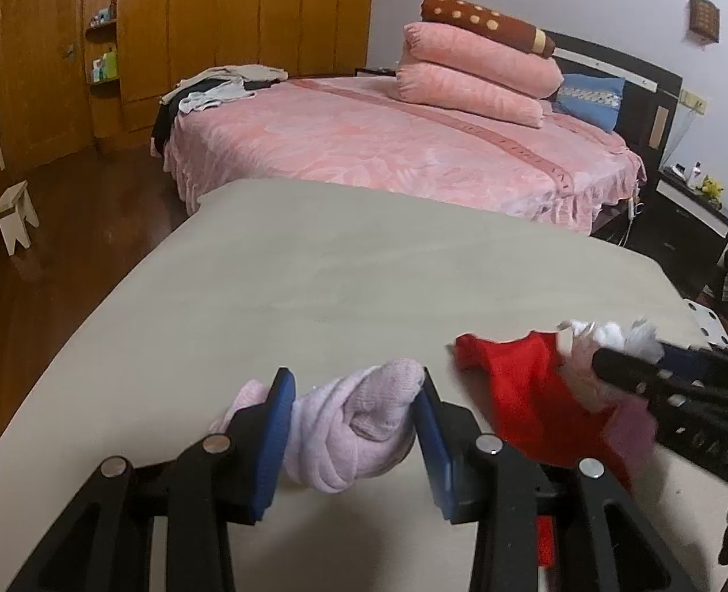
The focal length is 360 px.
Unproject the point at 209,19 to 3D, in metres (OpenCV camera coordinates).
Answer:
(-1.183, -2.154, 1.932)

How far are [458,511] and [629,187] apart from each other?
1.766m

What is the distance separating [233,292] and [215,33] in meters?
2.934

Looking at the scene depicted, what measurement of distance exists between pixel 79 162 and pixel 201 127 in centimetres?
222.0

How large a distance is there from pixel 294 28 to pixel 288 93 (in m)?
1.949

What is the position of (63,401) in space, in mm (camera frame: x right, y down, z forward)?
(-187, 67, 154)

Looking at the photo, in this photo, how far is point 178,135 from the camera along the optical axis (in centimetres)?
110.5

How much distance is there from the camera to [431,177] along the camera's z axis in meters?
0.589

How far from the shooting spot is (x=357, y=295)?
25.7 centimetres

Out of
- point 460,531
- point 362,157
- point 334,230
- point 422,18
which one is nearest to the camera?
point 460,531

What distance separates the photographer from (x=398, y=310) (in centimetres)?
24.8

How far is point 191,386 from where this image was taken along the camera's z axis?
0.182 m

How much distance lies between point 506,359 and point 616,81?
2117 millimetres

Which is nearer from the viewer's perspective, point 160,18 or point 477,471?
point 477,471

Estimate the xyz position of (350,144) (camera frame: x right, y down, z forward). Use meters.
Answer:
(-0.026, -0.312, 0.682)

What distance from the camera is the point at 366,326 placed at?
0.768ft

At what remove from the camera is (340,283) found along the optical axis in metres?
0.266

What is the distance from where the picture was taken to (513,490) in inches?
2.31

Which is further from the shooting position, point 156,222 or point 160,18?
point 160,18

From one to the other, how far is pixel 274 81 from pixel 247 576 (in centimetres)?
183.0

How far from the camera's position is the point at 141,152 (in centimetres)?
212.8

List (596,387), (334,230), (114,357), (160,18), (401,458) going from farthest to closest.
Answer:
(160,18) → (334,230) → (114,357) → (596,387) → (401,458)

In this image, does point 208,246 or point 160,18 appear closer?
point 208,246
